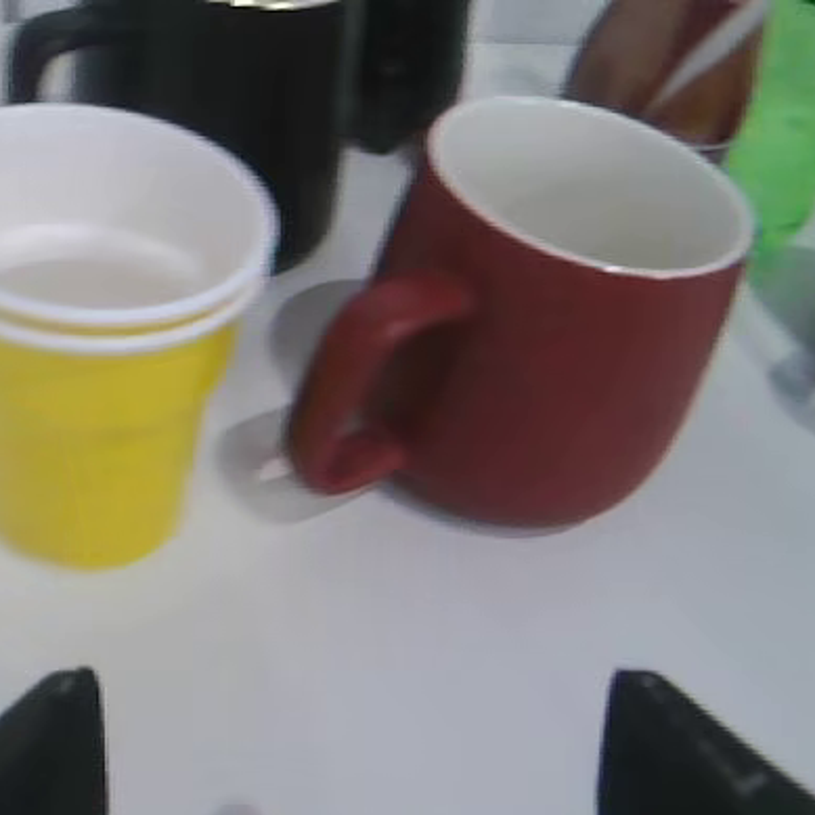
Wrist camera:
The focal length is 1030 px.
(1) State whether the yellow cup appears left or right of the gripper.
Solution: Left
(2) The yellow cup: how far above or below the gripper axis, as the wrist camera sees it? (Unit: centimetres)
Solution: Up: 3.3 cm
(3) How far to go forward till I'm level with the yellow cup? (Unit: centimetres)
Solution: 7.5 cm
